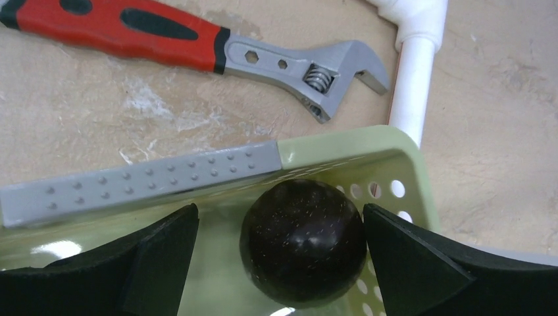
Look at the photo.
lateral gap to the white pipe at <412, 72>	right 9.6 cm
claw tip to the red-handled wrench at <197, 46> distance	10.6 cm
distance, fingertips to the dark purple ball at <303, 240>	2.9 cm
